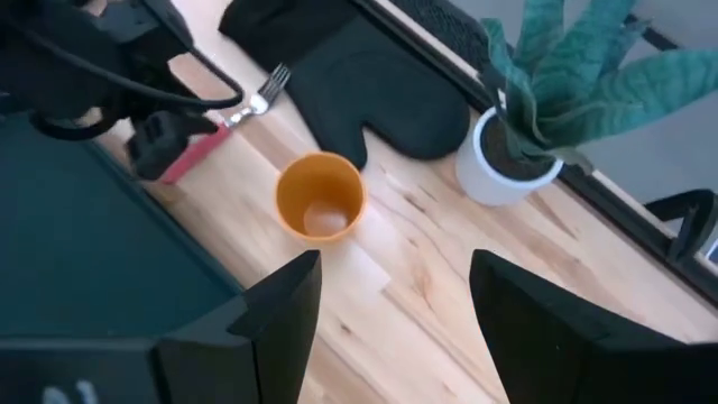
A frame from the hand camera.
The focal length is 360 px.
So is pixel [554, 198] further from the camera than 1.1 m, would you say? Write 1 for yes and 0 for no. 0
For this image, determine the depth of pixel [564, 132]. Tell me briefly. It's 0.309 m away.
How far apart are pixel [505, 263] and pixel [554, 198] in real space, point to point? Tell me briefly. I get 0.395 m.
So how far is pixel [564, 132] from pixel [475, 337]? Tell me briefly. Straight line: 0.225 m.
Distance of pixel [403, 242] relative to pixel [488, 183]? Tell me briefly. My estimate is 0.113 m.
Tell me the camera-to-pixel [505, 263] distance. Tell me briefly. Maybe 0.095 m.
